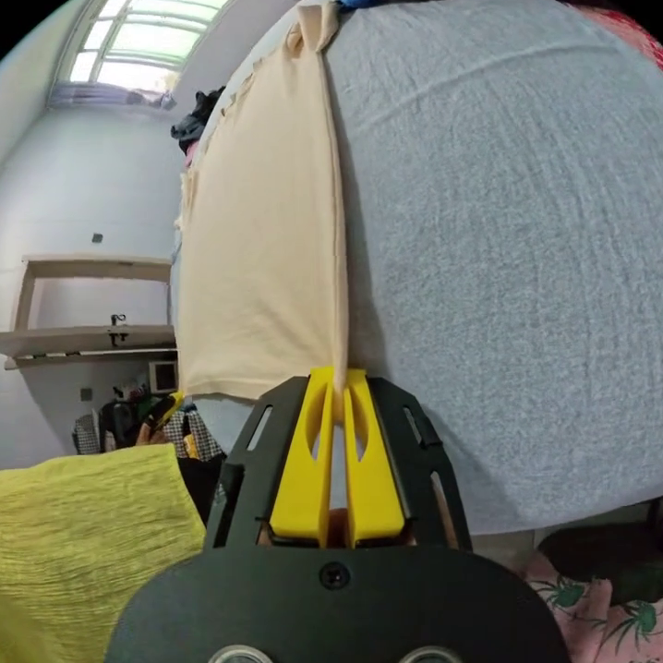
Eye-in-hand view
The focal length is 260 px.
Would you say the point at 367,251 or the point at 485,396 is farther from the camera? Answer in JSON. Answer: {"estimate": "point at 367,251"}
Identify whichever of the point at 494,409 and the point at 139,247 lies farther from the camera. Answer in JSON. Answer: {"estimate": "point at 139,247"}
depth from camera for the point at 131,293
Use inches. Answer in JSON. Answer: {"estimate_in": 105.9}
the depth at the point at 258,356 in inches? Answer in JSON. Answer: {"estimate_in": 13.1}
